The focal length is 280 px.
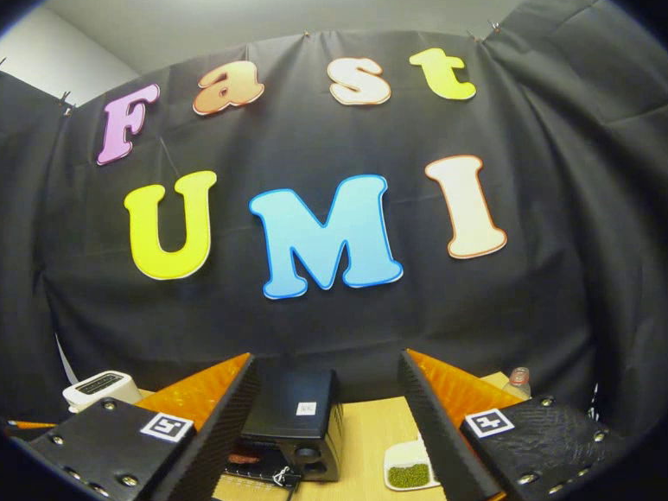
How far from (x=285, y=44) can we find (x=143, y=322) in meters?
1.08

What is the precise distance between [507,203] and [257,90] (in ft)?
2.56

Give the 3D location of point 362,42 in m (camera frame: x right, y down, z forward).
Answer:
(0.104, -0.777, 0.665)

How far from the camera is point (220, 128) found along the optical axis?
2.120 ft

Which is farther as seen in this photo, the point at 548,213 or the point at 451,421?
the point at 548,213

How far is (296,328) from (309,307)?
6.9 cm

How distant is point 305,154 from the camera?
0.65 metres

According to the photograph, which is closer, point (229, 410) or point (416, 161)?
point (229, 410)

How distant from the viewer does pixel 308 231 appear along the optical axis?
25.33 inches

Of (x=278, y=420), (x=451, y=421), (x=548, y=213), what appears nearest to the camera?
(x=451, y=421)

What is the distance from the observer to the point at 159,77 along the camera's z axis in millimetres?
638

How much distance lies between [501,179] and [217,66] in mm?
953

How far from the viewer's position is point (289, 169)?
649 mm

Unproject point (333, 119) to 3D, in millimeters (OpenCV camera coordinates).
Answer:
(0, -388, 653)

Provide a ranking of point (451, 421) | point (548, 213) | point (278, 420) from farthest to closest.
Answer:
point (548, 213) → point (278, 420) → point (451, 421)

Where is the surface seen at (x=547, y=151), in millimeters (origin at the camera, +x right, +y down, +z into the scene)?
(642, -324, 590)

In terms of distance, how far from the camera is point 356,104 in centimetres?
65.2

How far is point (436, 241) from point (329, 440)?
53.0 cm

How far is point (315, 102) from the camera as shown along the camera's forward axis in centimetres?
65.4

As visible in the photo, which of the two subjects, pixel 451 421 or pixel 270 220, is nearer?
pixel 451 421

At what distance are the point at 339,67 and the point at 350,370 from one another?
95.1 cm

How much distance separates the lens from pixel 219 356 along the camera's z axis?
0.63m

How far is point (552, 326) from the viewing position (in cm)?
58.6
